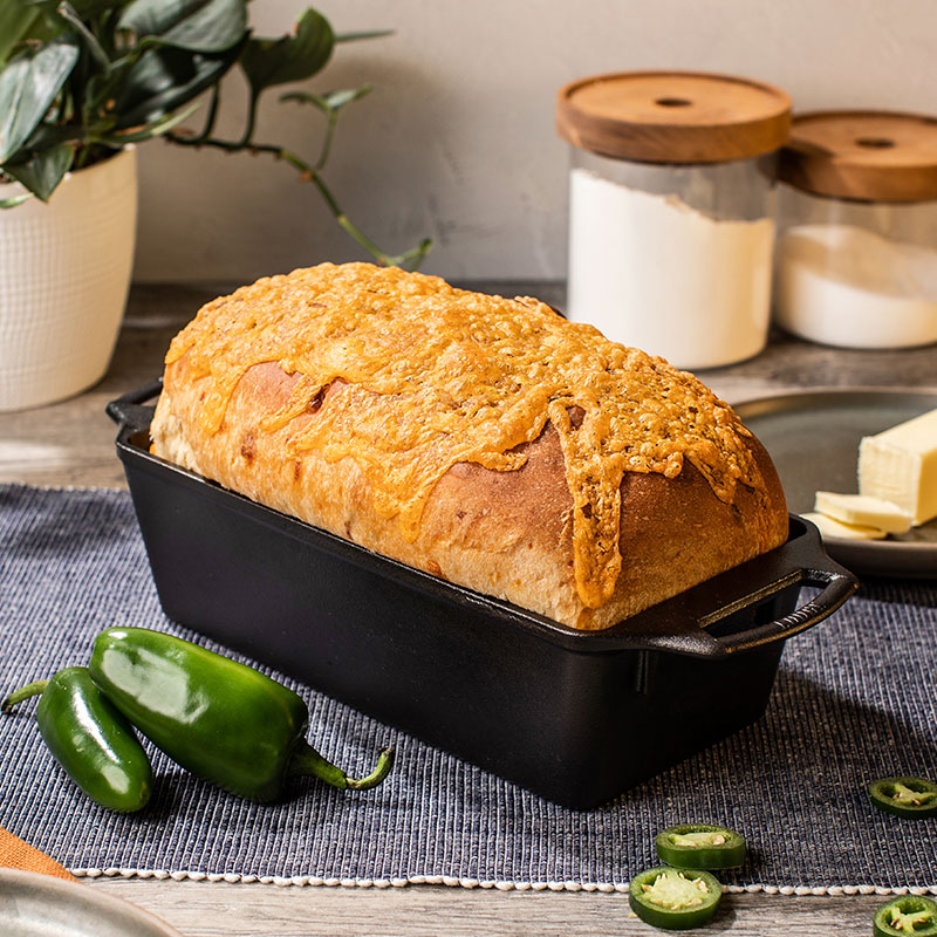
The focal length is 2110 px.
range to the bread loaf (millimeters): 721
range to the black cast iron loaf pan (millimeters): 711
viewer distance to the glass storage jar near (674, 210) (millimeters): 1112
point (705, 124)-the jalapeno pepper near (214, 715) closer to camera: jalapeno pepper near (214, 715)
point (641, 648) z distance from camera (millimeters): 677
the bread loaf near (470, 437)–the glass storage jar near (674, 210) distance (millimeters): 425
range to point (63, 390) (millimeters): 1115
